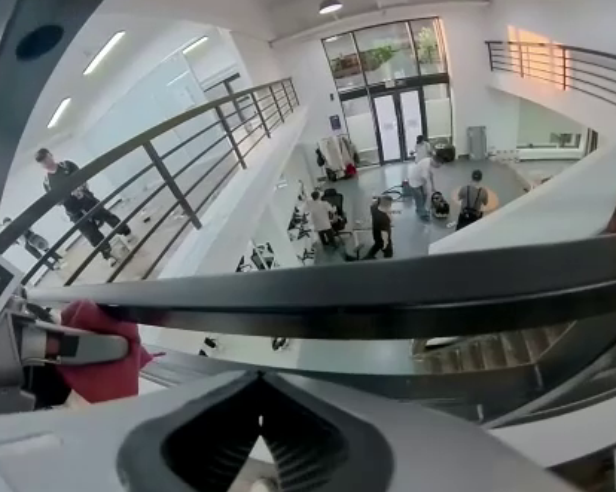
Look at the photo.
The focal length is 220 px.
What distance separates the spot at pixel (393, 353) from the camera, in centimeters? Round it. The spot at pixel (393, 353) appears at a camera distance of 326 centimeters.
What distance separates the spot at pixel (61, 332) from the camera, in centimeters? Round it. The spot at pixel (61, 332) appears at a camera distance of 11 centimeters.
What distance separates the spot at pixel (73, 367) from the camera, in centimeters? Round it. The spot at pixel (73, 367) appears at a camera distance of 11 centimeters.
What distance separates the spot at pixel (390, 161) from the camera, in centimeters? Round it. The spot at pixel (390, 161) appears at a camera distance of 771 centimeters.
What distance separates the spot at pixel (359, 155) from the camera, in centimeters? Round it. The spot at pixel (359, 155) appears at a camera distance of 761 centimeters.
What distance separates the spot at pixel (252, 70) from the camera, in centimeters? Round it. The spot at pixel (252, 70) appears at a camera distance of 364 centimeters.
